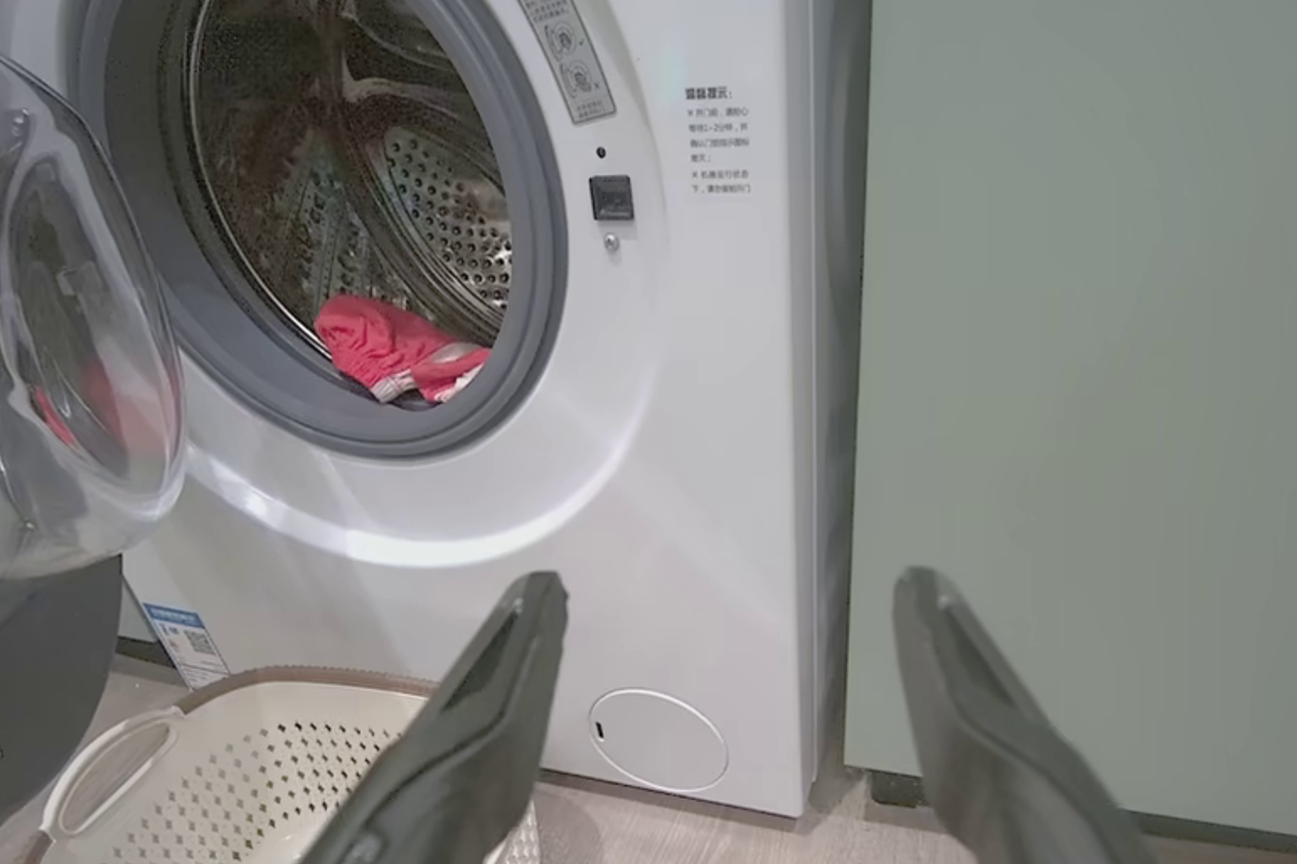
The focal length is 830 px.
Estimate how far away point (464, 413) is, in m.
0.56
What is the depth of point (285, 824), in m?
0.71
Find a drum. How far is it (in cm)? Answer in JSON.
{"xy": [386, 177], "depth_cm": 82.5}
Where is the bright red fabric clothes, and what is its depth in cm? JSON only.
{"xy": [386, 346], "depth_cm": 64.0}
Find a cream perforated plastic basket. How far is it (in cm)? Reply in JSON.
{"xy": [236, 802], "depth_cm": 67.5}
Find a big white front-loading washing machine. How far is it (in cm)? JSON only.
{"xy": [691, 415], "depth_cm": 48.8}
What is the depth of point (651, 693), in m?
0.63
